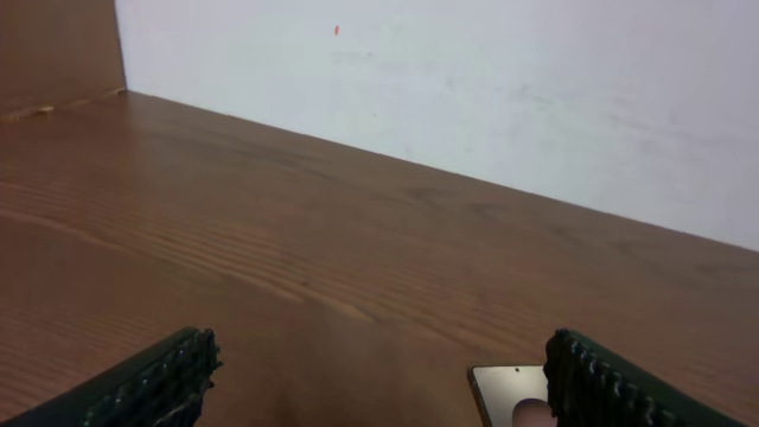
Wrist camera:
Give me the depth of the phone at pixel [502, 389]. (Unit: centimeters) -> 27.8
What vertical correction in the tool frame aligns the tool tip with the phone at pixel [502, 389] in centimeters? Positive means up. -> -16.5
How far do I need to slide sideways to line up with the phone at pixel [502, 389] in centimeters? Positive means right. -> +8.7
